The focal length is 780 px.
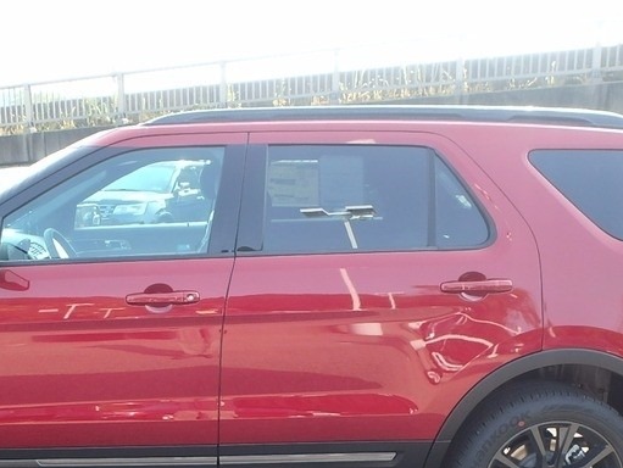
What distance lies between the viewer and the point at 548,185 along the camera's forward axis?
332cm

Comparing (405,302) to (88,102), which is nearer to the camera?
(405,302)

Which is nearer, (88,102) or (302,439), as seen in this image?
(302,439)

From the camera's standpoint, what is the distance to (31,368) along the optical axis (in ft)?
9.44

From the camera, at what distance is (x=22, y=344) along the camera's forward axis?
286 centimetres

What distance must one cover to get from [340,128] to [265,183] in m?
0.39

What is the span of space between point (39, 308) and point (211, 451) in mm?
892

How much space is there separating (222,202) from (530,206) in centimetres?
122

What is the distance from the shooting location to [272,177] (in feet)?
10.5

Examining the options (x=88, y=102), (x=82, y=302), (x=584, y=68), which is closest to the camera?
(x=82, y=302)

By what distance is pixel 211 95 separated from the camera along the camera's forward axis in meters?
17.8

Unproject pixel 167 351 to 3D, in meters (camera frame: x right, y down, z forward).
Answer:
(-0.56, 0.45, 2.93)

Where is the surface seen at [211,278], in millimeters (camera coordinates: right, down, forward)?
(-387, 171, 2974)

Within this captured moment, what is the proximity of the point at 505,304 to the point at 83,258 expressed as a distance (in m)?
1.65

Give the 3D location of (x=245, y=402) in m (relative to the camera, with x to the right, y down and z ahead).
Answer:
(-0.26, 0.67, 3.01)

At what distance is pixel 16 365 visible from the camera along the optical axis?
113 inches

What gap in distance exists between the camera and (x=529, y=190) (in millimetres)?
3291

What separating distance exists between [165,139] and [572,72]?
41.4ft

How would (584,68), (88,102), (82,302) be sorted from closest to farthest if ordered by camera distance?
1. (82,302)
2. (584,68)
3. (88,102)

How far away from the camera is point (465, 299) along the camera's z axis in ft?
10.2

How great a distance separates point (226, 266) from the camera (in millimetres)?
3006

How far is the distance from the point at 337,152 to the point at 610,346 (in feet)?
4.29
